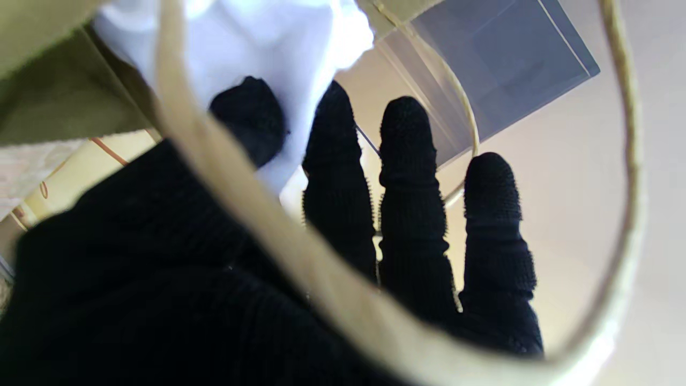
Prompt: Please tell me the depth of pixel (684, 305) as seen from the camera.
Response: 46.3 cm

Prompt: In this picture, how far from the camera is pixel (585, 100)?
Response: 43.0 cm

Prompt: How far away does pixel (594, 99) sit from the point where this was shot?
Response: 42.8 cm

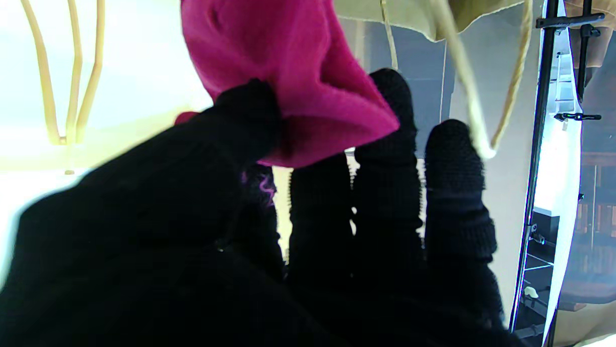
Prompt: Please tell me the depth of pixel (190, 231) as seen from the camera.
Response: 6.4 cm

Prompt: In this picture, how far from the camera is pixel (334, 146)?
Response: 9.8 cm

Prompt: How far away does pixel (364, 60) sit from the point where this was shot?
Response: 50.1 cm

